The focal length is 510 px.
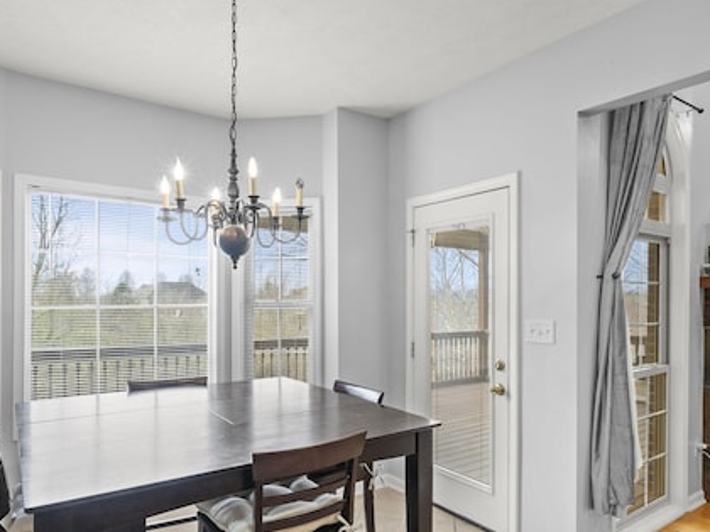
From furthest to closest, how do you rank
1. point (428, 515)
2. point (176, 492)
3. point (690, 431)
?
point (690, 431) → point (428, 515) → point (176, 492)

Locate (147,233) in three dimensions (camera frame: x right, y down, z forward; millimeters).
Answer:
(-1465, -218, 3660)

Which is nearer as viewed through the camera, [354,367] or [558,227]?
[558,227]

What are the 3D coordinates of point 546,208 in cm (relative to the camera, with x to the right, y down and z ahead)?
(105, -31, 283)

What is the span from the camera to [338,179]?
381 cm

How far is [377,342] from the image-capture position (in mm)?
3893

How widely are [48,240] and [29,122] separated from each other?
737 millimetres

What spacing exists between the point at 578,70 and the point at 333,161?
1745 mm

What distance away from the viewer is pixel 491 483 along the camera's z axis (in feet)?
10.0

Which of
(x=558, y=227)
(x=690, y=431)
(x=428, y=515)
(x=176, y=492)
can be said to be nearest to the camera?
(x=176, y=492)

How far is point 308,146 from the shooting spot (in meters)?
3.99

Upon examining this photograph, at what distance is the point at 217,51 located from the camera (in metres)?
2.96

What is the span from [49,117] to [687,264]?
420 cm

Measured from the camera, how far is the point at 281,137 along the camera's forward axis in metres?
4.01

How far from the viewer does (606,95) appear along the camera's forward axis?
259cm

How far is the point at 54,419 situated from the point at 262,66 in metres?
2.21

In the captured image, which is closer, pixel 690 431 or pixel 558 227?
pixel 558 227

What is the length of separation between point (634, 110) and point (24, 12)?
3120mm

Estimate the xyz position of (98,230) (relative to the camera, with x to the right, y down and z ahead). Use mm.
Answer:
(-1724, -230, 3486)

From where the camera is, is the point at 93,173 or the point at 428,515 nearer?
the point at 428,515

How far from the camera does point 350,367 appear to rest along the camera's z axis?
3.75 m

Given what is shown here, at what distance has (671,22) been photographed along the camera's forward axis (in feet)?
7.73

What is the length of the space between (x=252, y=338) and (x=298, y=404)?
1468mm
